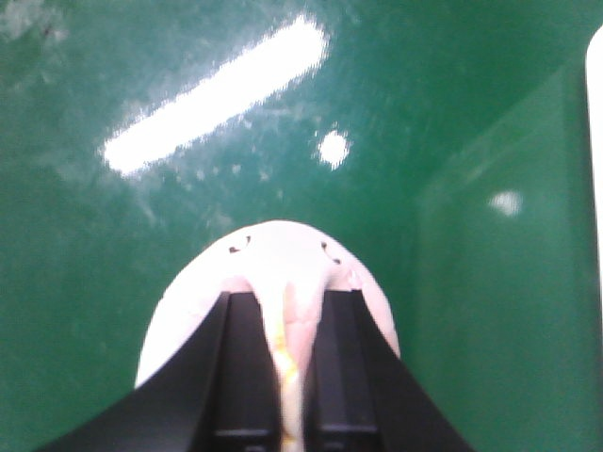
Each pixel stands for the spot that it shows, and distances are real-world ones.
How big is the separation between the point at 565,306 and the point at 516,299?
0.02 metres

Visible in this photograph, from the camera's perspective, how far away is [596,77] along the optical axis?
0.620 ft

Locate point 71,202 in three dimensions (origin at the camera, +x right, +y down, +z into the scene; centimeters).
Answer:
(-8.7, -0.1, 18.7)

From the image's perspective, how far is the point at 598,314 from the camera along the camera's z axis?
17.8 cm

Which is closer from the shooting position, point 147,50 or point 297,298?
point 297,298

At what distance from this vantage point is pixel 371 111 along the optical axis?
19.7 cm

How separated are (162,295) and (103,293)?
2.3 centimetres

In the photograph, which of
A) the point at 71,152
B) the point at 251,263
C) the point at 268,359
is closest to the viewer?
the point at 268,359

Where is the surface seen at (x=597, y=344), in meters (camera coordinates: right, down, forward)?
(0.116, 0.053, 0.176)

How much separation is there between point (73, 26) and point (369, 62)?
130 mm

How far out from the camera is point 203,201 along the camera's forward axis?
7.36 inches

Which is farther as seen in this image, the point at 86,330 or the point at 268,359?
the point at 86,330

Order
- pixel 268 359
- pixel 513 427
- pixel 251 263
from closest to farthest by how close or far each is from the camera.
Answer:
pixel 268 359
pixel 251 263
pixel 513 427

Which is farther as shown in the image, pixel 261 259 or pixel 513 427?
pixel 513 427

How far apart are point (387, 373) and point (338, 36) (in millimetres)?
158

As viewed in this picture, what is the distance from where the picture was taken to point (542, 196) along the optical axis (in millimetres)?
188

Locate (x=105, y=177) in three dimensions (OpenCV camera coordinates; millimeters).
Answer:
(-74, -11, 189)

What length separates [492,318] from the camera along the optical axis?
0.584 feet

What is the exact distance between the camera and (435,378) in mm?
173

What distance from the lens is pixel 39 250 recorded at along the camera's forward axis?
18.3cm

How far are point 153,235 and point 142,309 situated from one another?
0.03 metres

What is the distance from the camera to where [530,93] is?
0.20 m

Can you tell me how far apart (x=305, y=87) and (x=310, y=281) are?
109mm
